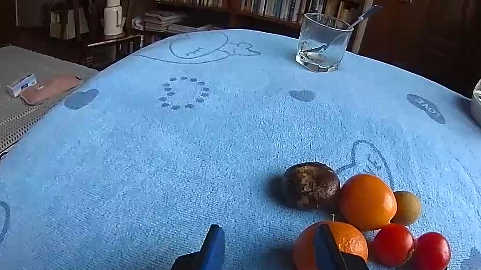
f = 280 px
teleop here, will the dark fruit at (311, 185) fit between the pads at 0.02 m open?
No
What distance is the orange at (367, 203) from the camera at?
0.169 m
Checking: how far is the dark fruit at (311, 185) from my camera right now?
0.177 m
